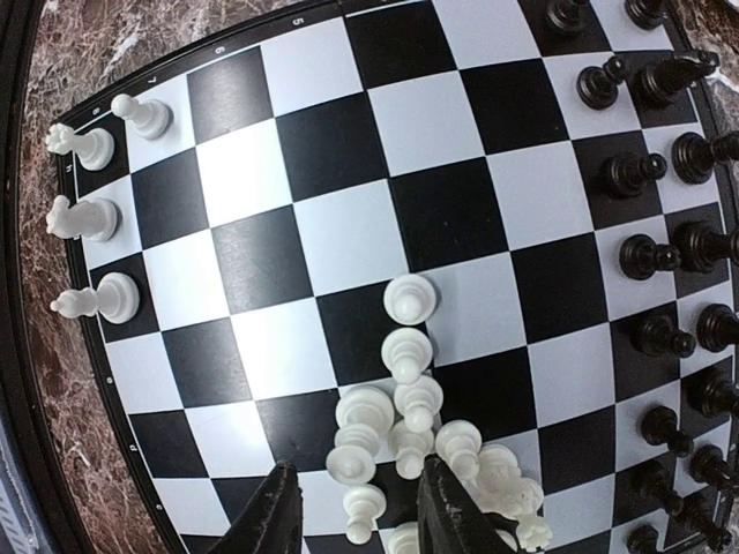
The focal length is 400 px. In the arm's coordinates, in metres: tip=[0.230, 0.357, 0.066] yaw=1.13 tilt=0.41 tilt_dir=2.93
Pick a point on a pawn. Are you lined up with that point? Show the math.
Pawn: pixel (598, 83)
Spot straight below the gripper: (360, 478)
Error right in the image ≈ 0.079 m
Error up in the image ≈ 0.115 m
Image right, in the arm's axes = (cos(yaw), sin(yaw)) = (cos(1.13), sin(1.13)) = (0.427, 0.904)
Image up, in the arm's axes = (-sin(yaw), cos(yaw)) = (-0.904, 0.427)
Move = error right × image right + error up × image up = 0.079 × (0.427, 0.904) + 0.115 × (-0.904, 0.427) = (-0.070, 0.121) m
New position = tip + move = (0.230, 0.357) + (-0.070, 0.121) = (0.160, 0.478) m
Distance to move = √((-0.070)² + 0.121²) = 0.140 m
Lined up (within 0.02 m)? 0.140 ≥ 0.02, so no
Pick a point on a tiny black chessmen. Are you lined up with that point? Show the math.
Tiny black chessmen: pixel (686, 150)
Spot straight below the gripper: (360, 478)
Error right in the image ≈ 0.114 m
Error up in the image ≈ 0.095 m
Image right, in the arm's axes = (cos(yaw), sin(yaw)) = (cos(1.13), sin(1.13)) = (0.427, 0.904)
Image up, in the arm's axes = (-sin(yaw), cos(yaw)) = (-0.904, 0.427)
Move = error right × image right + error up × image up = 0.114 × (0.427, 0.904) + 0.095 × (-0.904, 0.427) = (-0.037, 0.144) m
New position = tip + move = (0.230, 0.357) + (-0.037, 0.144) = (0.193, 0.501) m
Distance to move = √((-0.037)² + 0.144²) = 0.149 m
Lined up (within 0.02 m)? 0.149 ≥ 0.02, so no
